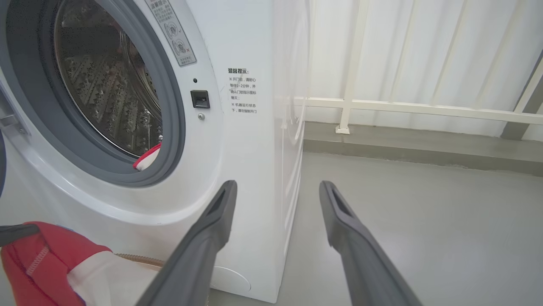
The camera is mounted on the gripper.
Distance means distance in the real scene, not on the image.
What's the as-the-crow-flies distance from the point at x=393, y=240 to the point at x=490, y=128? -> 1.056 meters
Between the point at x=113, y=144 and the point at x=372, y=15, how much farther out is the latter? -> Roughly 0.493 meters farther from the camera.
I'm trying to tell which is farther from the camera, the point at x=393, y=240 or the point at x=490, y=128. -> The point at x=490, y=128 is deeper.
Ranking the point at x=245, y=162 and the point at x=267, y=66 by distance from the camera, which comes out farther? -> The point at x=245, y=162, by depth.
